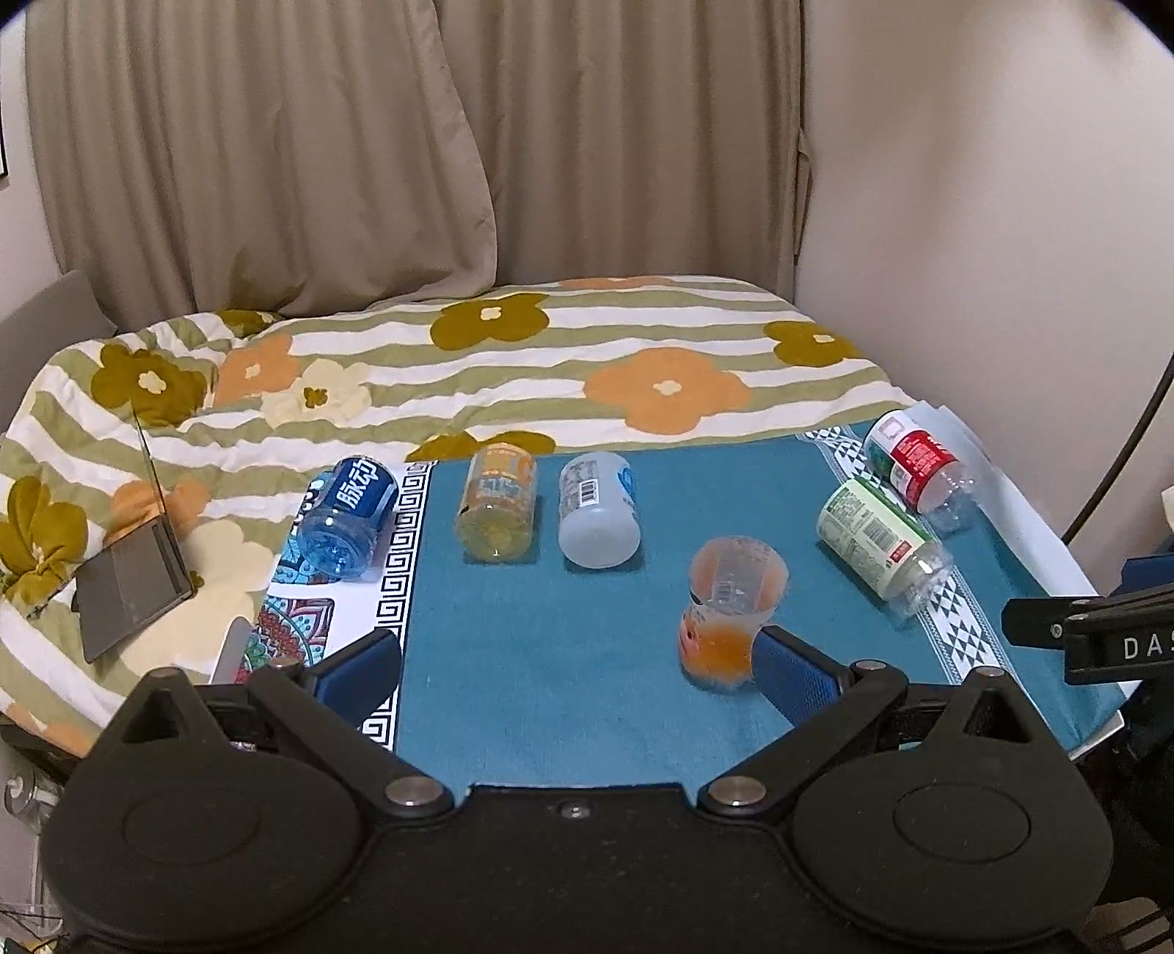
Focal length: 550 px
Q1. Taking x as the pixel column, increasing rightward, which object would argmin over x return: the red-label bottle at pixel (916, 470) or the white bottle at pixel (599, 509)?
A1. The white bottle.

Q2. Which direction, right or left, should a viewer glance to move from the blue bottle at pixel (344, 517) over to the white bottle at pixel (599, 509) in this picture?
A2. Right.

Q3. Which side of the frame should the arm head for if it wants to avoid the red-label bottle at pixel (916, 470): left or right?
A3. Left.

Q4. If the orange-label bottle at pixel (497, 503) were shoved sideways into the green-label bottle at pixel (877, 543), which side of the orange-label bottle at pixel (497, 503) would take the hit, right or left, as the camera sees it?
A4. Right.

